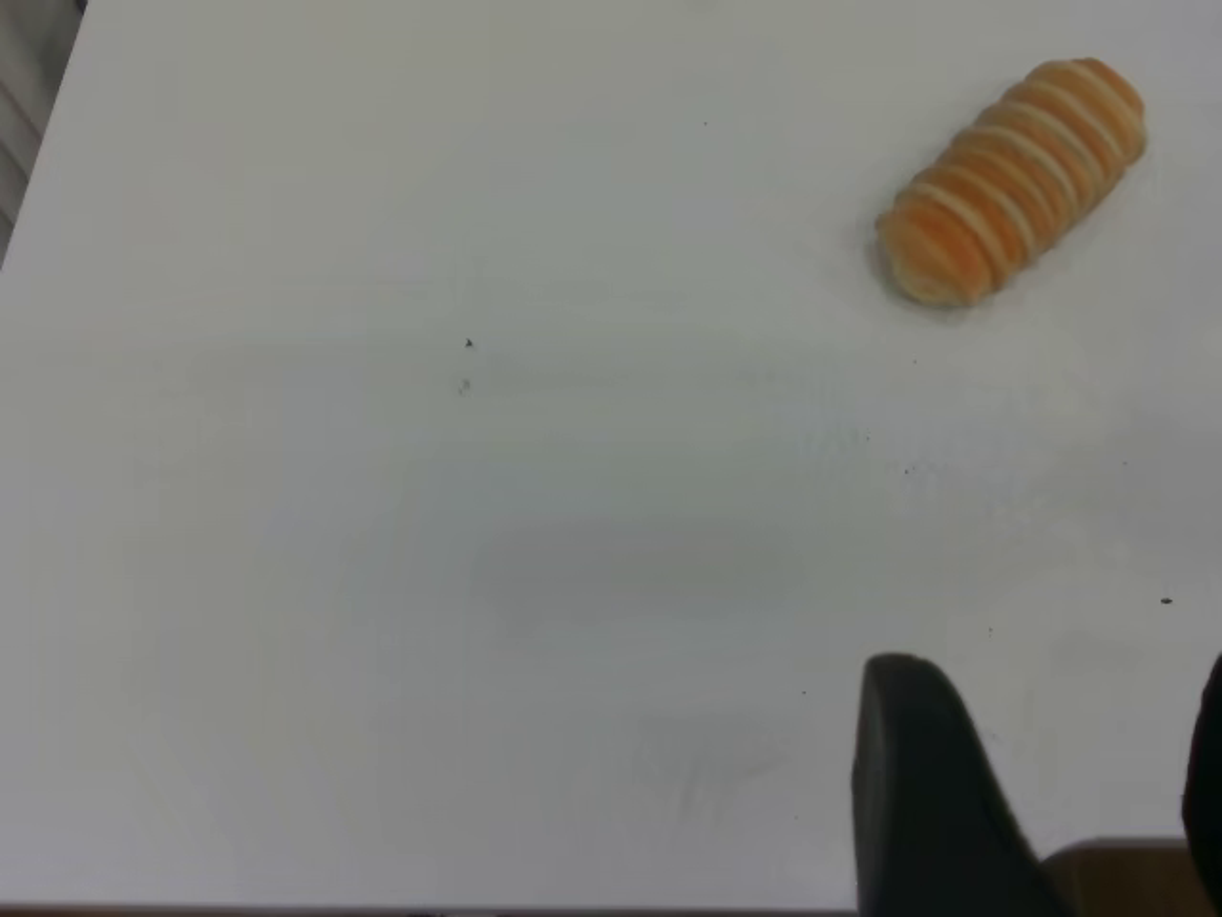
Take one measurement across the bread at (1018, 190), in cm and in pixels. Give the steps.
Real size ≈ 6.1 cm
Edges: (964, 132), (1060, 235)
Apparent size = √((1060 − 964)² + (235 − 132)²) = 141 px
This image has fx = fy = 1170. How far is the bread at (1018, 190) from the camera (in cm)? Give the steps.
Distance = focal length × real size ÷ apparent size = 1170 × 6.1 ÷ 141 = 50.6 cm
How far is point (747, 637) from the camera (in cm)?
44.3
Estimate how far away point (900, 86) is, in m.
0.570
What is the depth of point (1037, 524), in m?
0.462
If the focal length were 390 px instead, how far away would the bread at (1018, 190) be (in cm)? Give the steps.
Distance = focal length × real size ÷ apparent size = 390 × 6.1 ÷ 141 = 16.9 cm
